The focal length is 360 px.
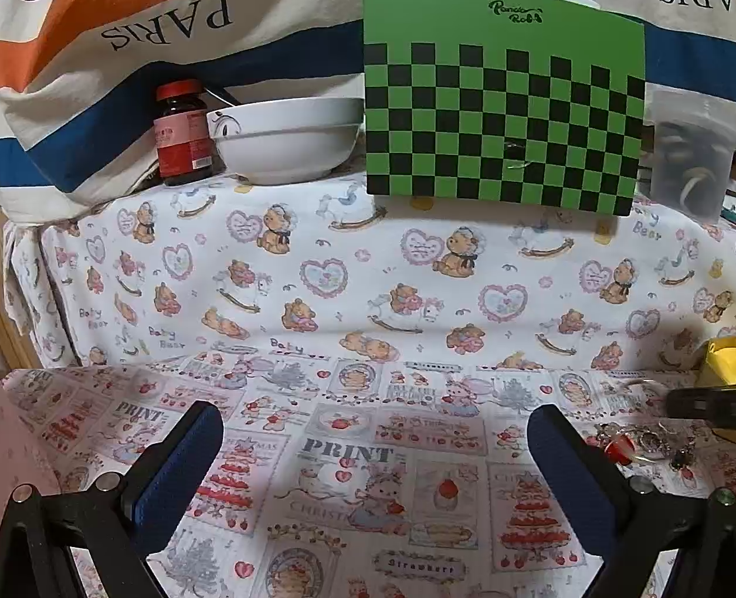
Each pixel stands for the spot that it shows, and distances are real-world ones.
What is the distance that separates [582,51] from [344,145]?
0.17 m

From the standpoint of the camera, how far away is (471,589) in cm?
12.1

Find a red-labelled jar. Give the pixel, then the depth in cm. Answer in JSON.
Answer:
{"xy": [181, 135], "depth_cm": 27.2}

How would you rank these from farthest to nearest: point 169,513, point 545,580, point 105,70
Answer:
point 105,70 → point 545,580 → point 169,513

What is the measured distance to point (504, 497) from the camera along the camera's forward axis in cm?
16.8

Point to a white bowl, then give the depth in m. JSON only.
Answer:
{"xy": [287, 141], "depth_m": 0.214}

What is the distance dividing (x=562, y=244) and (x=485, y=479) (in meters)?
0.16

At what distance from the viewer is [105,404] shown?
236mm

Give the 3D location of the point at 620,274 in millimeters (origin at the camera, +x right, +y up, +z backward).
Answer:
(189, 19, -222)

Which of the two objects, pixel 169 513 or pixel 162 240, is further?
pixel 162 240

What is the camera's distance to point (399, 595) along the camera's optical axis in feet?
0.40

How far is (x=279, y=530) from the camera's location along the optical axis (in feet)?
0.50

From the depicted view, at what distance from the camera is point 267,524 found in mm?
156

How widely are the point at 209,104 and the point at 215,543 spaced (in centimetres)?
35.1

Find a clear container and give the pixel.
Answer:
[691,156]

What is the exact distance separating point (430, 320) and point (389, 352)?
0.152 ft

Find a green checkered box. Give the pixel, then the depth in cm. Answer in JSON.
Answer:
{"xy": [504, 103], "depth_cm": 16.8}

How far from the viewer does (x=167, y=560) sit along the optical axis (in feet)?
0.42

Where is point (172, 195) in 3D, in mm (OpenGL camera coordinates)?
(-163, 86, -260)

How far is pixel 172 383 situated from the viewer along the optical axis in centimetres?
26.3

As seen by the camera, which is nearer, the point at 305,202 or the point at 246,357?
the point at 305,202
